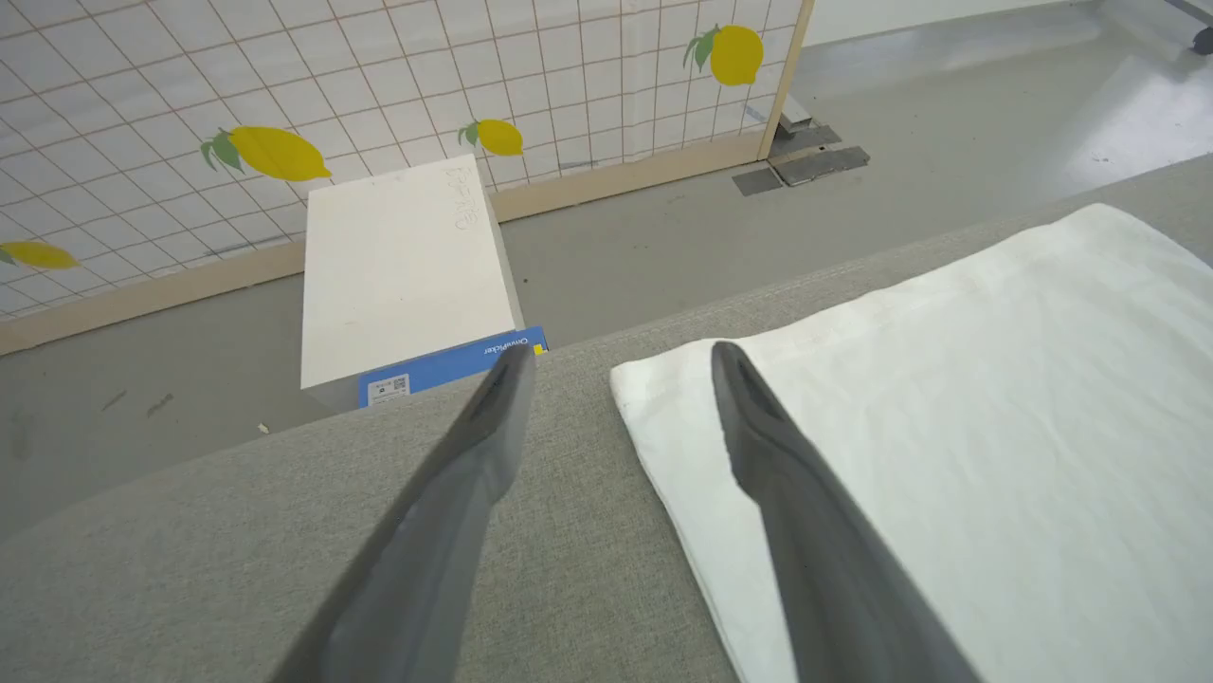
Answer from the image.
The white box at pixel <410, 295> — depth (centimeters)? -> The white box at pixel <410, 295> sits about 52.4 centimeters away.
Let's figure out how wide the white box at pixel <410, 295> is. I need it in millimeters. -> I'd say 234 millimeters.
